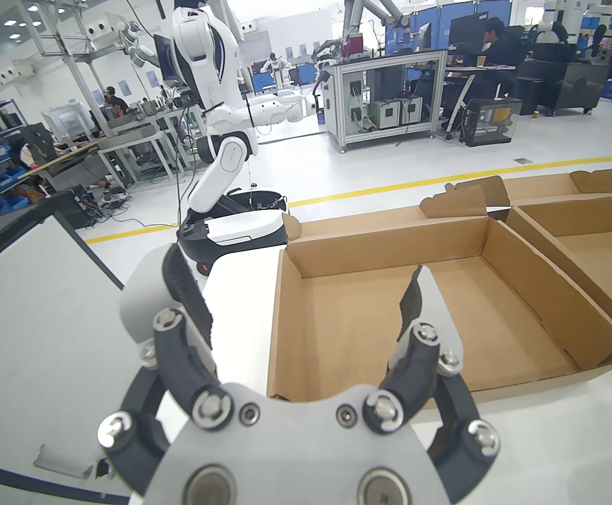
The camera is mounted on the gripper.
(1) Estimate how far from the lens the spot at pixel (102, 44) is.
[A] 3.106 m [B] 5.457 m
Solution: A
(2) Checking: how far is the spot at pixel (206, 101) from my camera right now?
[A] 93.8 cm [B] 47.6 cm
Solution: A
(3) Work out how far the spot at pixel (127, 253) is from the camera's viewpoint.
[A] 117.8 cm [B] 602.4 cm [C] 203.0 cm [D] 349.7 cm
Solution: C
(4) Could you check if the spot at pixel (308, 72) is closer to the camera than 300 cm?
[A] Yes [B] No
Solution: B
